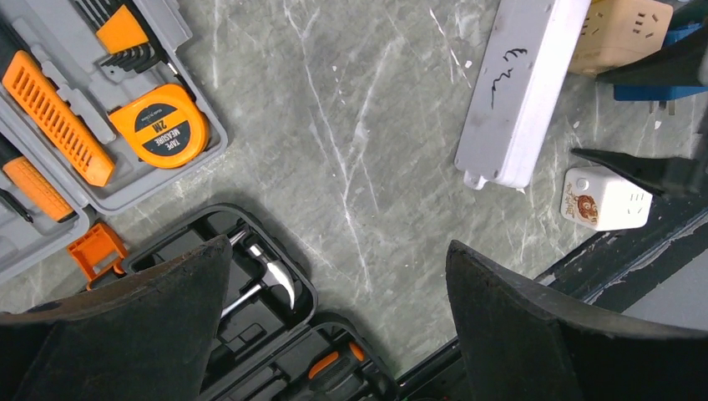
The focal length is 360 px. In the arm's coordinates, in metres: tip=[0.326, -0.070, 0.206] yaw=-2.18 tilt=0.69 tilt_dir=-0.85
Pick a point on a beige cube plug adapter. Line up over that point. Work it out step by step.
Beige cube plug adapter: at (625, 28)
Where the gripper would land: (306, 176)
Error right in the picture ≈ 0.266 m
Error up in the picture ≈ 0.129 m
Picture right, in the arm's axes = (cos(yaw), sin(yaw)) = (cos(-2.18), sin(-2.18)) = (-0.572, -0.820)
Picture up, in the arm's axes = (-sin(yaw), cos(yaw)) = (0.820, -0.572)
Move = error right × picture right + error up × picture up = 0.266 × (-0.572, -0.820) + 0.129 × (0.820, -0.572) = (-0.046, -0.292) m
Target = tip + move = (0.326, -0.070) + (-0.046, -0.292) = (0.280, -0.362) m
Distance to move = √((-0.046)² + (-0.292)²) = 0.296 m
Lined up before moving (within 0.02 m)? 0.296 ≥ 0.02, so no
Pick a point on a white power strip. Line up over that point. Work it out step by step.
White power strip: at (537, 28)
Where the gripper would land: (306, 176)
Error right in the picture ≈ 0.173 m
Error up in the picture ≈ 0.122 m
Picture right, in the arm's axes = (cos(yaw), sin(yaw)) = (cos(-2.18), sin(-2.18)) = (-0.572, -0.820)
Picture up, in the arm's axes = (-sin(yaw), cos(yaw)) = (0.820, -0.572)
Move = error right × picture right + error up × picture up = 0.173 × (-0.572, -0.820) + 0.122 × (0.820, -0.572) = (0.001, -0.212) m
Target = tip + move = (0.326, -0.070) + (0.001, -0.212) = (0.327, -0.282) m
Distance to move = √(0.001² + (-0.212)²) = 0.212 m
Lined up before moving (within 0.02 m)? 0.212 ≥ 0.02, so no
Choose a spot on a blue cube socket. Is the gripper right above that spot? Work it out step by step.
Blue cube socket: at (628, 93)
Where the gripper would land: (306, 176)
Error right in the picture ≈ 0.323 m
Error up in the picture ≈ 0.081 m
Picture right, in the arm's axes = (cos(yaw), sin(yaw)) = (cos(-2.18), sin(-2.18)) = (-0.572, -0.820)
Picture up, in the arm's axes = (-sin(yaw), cos(yaw)) = (0.820, -0.572)
Move = error right × picture right + error up × picture up = 0.323 × (-0.572, -0.820) + 0.081 × (0.820, -0.572) = (-0.118, -0.311) m
Target = tip + move = (0.326, -0.070) + (-0.118, -0.311) = (0.208, -0.381) m
Distance to move = √((-0.118)² + (-0.311)²) = 0.333 m
Lined up (within 0.02 m)? 0.333 ≥ 0.02, so no
